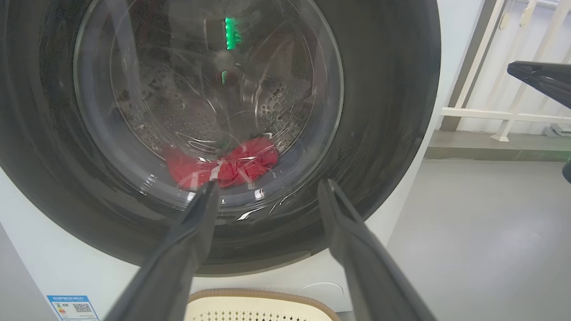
### closer one? pixel [426, 49] / pixel [516, 18]
Format: JSON
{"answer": "pixel [426, 49]"}

### When you look at this picture and think about how far things are from the camera, which would you say is nearer, pixel [248, 5] or pixel [315, 218]? Format: JSON
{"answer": "pixel [248, 5]"}

### Depth of pixel [402, 78] from the viewer (centimetres)? Format: JSON
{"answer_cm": 25.7}

